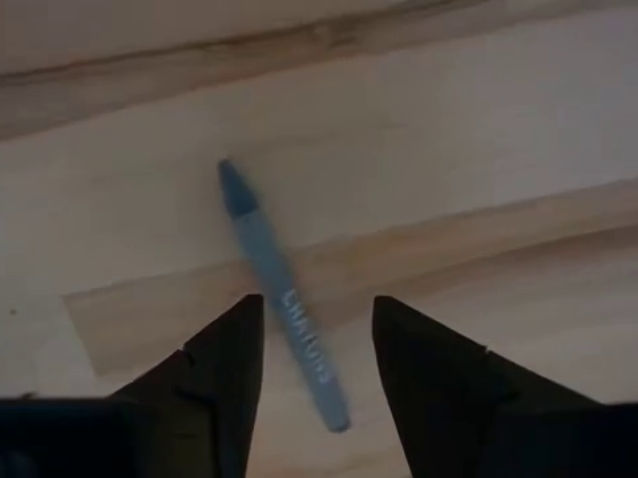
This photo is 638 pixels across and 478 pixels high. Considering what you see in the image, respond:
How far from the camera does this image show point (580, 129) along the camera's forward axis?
114mm

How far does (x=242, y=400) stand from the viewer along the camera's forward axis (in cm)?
7.8

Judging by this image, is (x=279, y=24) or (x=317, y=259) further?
(x=317, y=259)

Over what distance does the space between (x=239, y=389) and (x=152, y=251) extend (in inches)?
2.09

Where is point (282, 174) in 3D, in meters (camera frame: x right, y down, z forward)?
(-0.009, -0.016, 0.109)

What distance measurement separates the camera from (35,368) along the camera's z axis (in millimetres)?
121

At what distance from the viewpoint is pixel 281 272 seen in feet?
0.382

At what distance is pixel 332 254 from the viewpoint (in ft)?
0.390

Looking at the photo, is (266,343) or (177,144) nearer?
(177,144)

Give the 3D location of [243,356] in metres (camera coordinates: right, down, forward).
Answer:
(-0.014, 0.021, 0.077)

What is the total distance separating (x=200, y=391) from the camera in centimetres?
5.9

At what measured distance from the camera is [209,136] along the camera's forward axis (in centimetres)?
10.3

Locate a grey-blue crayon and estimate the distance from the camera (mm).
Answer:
[279, 295], 119 mm

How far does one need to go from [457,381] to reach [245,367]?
1.46 inches

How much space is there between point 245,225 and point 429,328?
5.2 centimetres

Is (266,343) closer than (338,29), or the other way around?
(338,29)

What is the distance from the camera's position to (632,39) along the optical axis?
0.107 metres

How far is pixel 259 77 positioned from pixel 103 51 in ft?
0.118
